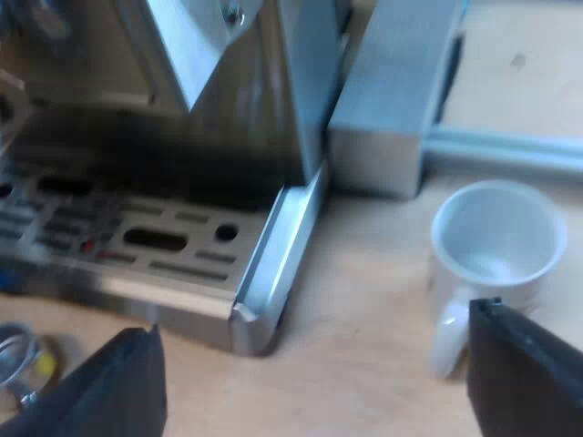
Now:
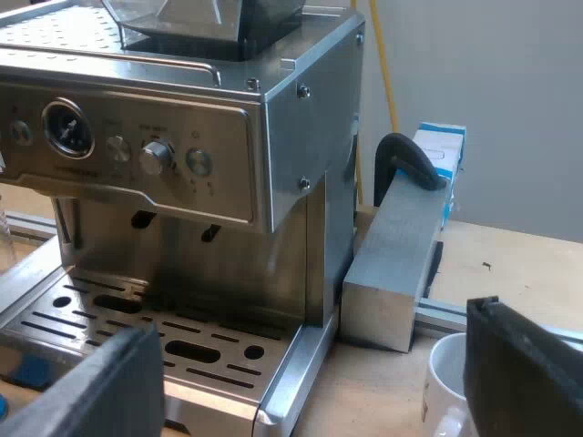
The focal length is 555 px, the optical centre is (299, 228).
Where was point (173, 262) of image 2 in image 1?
[115, 129]
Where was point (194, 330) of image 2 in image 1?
[155, 212]
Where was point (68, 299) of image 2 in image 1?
[10, 188]
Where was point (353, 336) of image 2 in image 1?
[351, 184]
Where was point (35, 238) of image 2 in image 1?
out of view
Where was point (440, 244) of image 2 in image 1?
[460, 40]
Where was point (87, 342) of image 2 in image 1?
[36, 240]
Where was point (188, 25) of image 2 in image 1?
out of view
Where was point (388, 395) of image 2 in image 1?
[394, 253]
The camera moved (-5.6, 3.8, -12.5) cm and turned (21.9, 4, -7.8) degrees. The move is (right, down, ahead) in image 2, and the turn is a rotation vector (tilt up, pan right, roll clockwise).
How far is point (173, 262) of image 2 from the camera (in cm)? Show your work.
Match in image 1: (115, 129)
Lens distortion: small
Without the rotation = (115, 129) rotated by (-21.9, -4, 7.8) degrees = (72, 316)
Parallax in x = 72 - 173 = -101 px
Pixels from centre = 72 - 299 = -227 px
Depth = (focal length * move right - pixels from centre * move ahead) / parallax = (555 * (-5.6) - (-227) * (-12.5)) / (-101) = (-3108 - 2837.5) / (-101) = -5945.5 / (-101) = 58.9 cm
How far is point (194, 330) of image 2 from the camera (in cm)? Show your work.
Match in image 1: (155, 212)
Lens distortion: small
Without the rotation = (155, 212) rotated by (-21.9, -4, 7.8) degrees = (91, 409)
Parallax in x = 91 - 194 = -103 px
Pixels from centre = 91 - 299 = -208 px
Depth = (focal length * move right - pixels from centre * move ahead) / parallax = (555 * (-5.6) - (-208) * (-12.5)) / (-103) = (-3108 - 2600) / (-103) = -5708 / (-103) = 55.4 cm
